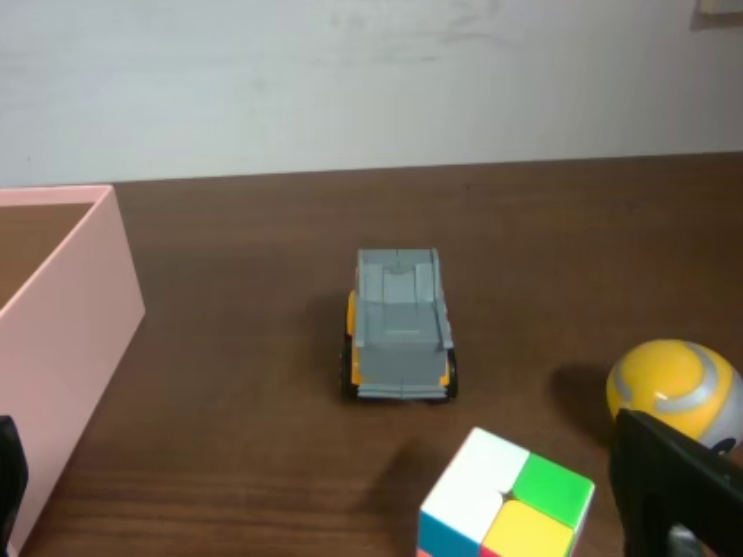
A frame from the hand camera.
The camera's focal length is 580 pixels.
- Report the longest visible dimension of the toy located at (398,352).
- 80 mm.
- Does the width of the toy located at (398,352) exceed 90 mm?
- No.
- Report the point-to-point distance between the toy located at (398,352) and the yellow ball located at (673,381).
- 125 mm.
